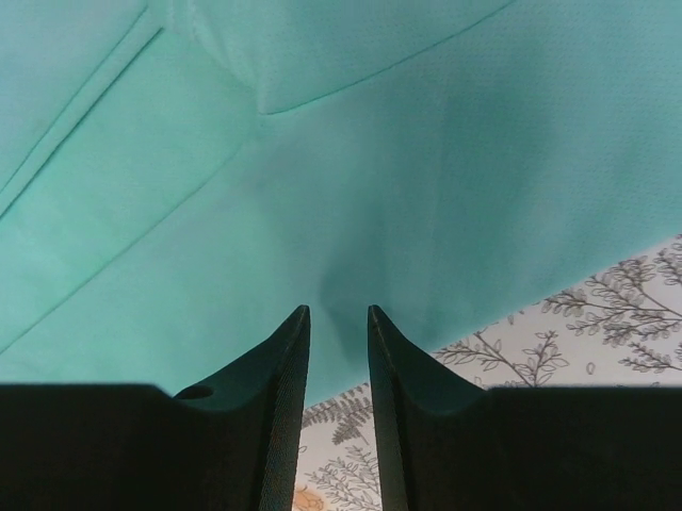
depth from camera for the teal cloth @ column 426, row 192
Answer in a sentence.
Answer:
Measured from the camera, the teal cloth @ column 426, row 192 is 5.4 inches away.
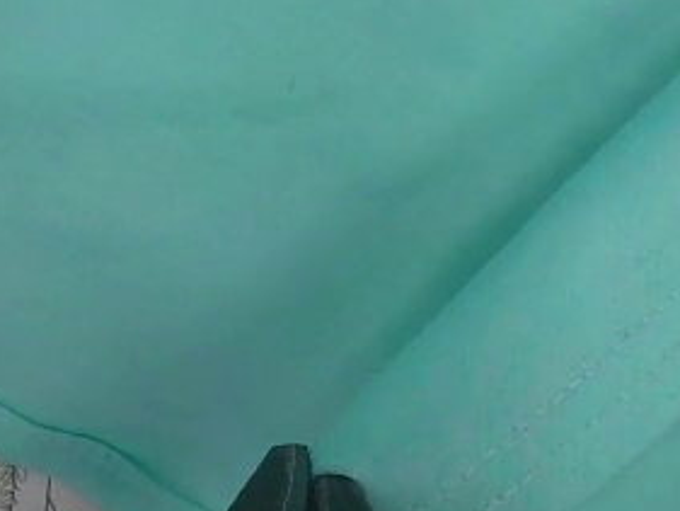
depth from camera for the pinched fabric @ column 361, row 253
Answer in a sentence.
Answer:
Measured from the camera, the pinched fabric @ column 361, row 253 is 8.3 inches away.
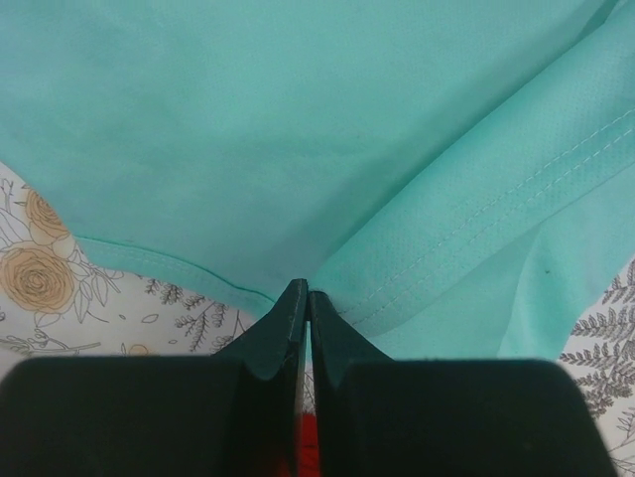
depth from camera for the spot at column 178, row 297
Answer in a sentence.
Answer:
Measured from the camera, the spot at column 178, row 297 is 8.0 inches away.
